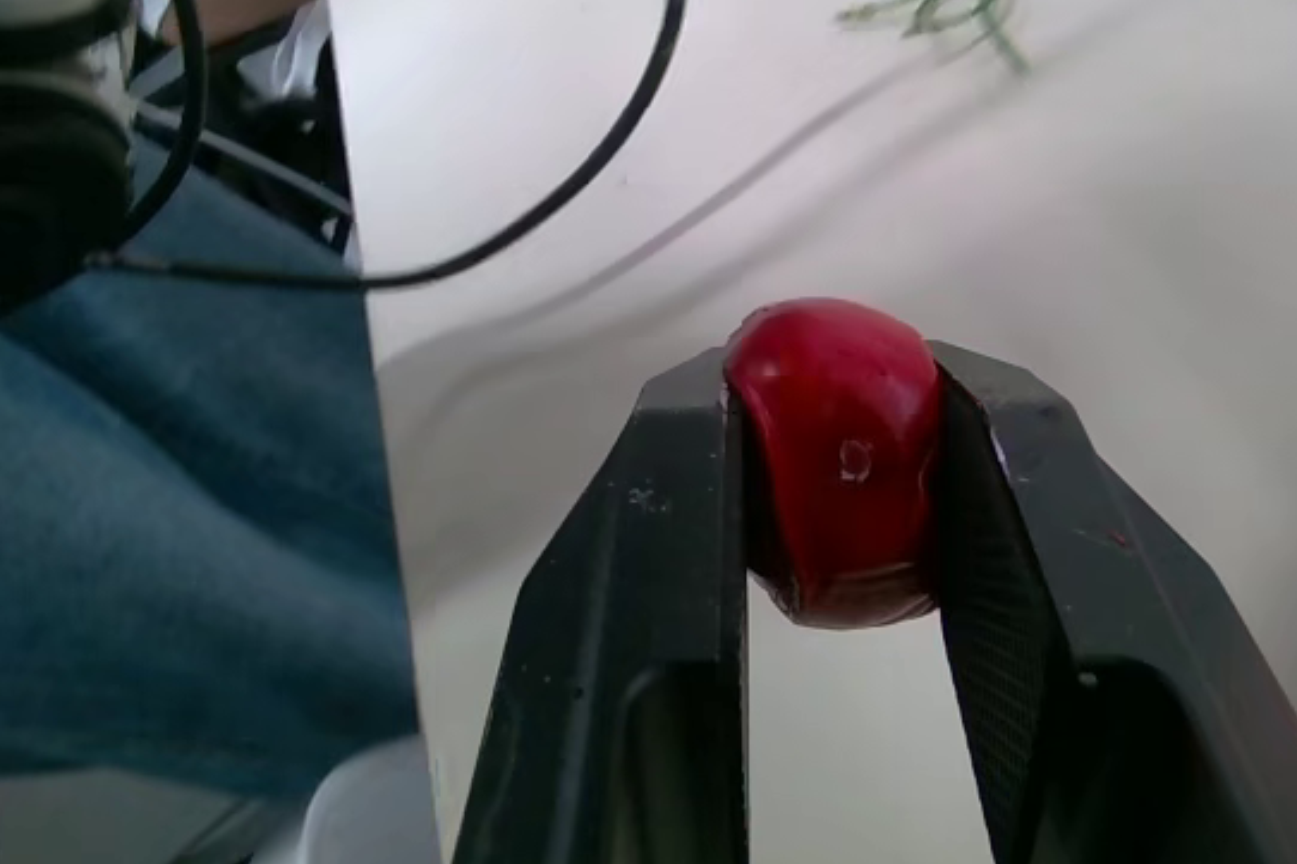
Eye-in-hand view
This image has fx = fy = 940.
Measure the width of the single red cherry from the image. Report lengths in millimeters. Format: JSON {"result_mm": 15}
The single red cherry — real length? Report lengths in millimeters. Format: JSON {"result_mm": 29}
Quick one: depth of the single red cherry? Report lengths in millimeters. Format: JSON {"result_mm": 77}
